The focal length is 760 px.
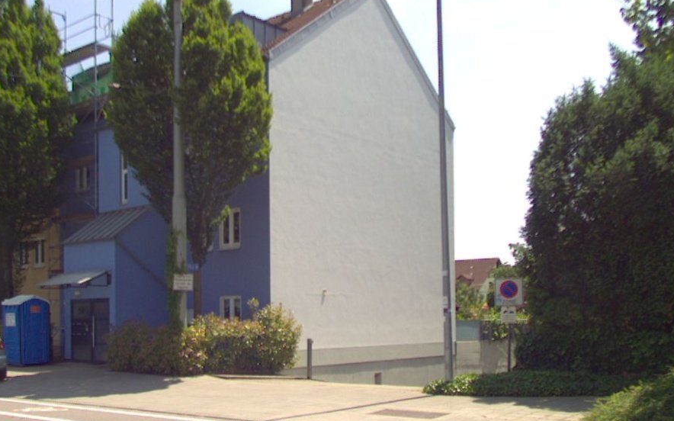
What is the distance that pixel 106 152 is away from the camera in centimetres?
2641

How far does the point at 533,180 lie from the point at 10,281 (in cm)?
2029

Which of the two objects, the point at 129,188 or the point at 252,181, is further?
the point at 129,188

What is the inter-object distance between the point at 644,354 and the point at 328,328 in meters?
11.8

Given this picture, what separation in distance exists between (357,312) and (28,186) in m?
12.1

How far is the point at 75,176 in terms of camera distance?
2938 centimetres

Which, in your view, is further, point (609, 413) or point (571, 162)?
point (571, 162)

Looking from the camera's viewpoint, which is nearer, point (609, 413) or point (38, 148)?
point (609, 413)

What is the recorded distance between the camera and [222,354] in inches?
793

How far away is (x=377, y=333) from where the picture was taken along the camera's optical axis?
89.0 feet

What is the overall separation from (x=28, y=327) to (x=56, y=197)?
790 centimetres

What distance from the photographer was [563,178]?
15.4 m

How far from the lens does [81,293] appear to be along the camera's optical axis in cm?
2427

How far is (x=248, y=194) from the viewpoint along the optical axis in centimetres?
2363

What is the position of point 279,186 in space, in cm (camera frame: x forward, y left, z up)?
(2358, 181, 70)

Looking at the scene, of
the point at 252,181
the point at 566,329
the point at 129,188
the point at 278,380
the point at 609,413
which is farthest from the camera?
the point at 129,188

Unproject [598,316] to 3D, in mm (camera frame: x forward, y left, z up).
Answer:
(15473, -5137, -2069)

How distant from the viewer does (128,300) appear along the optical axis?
23625mm

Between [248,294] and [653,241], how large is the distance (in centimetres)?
1218

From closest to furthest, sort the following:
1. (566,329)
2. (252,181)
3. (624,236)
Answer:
(624,236), (566,329), (252,181)

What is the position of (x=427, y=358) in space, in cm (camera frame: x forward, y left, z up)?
(2980, -351, -566)

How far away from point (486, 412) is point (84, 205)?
2085 cm

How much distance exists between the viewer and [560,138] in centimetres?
1598
